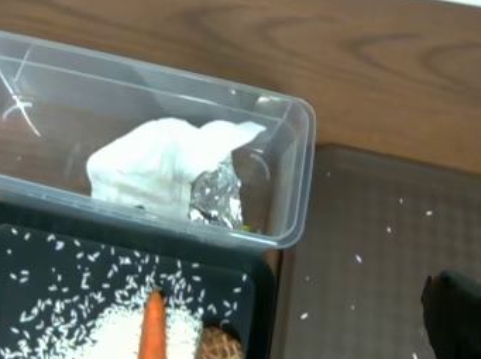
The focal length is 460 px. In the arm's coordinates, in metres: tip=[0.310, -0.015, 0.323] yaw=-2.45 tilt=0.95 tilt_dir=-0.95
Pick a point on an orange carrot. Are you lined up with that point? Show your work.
Orange carrot: pixel (151, 355)
Going straight down, the gripper lands at: (166, 355)
Offset right in the picture ≈ -0.012 m
Offset up in the picture ≈ 0.000 m
Picture right, in the arm's axes = (cos(yaw), sin(yaw)) = (cos(-2.45), sin(-2.45)) = (-0.770, -0.638)
Picture up, in the arm's axes = (-sin(yaw), cos(yaw)) = (0.638, -0.770)
Move = offset right · picture right + offset up · picture up = -0.012 · (-0.770, -0.638) + 0.000 · (0.638, -0.770) = (0.009, 0.008) m
Target = tip + move = (0.310, -0.015) + (0.009, 0.008) = (0.319, -0.007) m
Length of the move = √(0.009² + 0.008²) = 0.012 m
Lined up (within 0.02 m)? 0.012 < 0.02, so yes
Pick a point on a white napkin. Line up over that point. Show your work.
White napkin: pixel (144, 169)
Going straight down, the gripper lands at: (166, 355)
Offset right in the picture ≈ -0.029 m
Offset up in the picture ≈ 0.156 m
Picture right, in the arm's axes = (cos(yaw), sin(yaw)) = (cos(-2.45), sin(-2.45)) = (-0.770, -0.638)
Picture up, in the arm's axes = (-sin(yaw), cos(yaw)) = (0.638, -0.770)
Move = offset right · picture right + offset up · picture up = -0.029 · (-0.770, -0.638) + 0.156 · (0.638, -0.770) = (0.122, -0.102) m
Target = tip + move = (0.310, -0.015) + (0.122, -0.102) = (0.432, -0.117) m
Length of the move = √(0.122² + (-0.102)²) = 0.159 m
Lined up to begin with (within 0.02 m)? 0.159 ≥ 0.02, so no
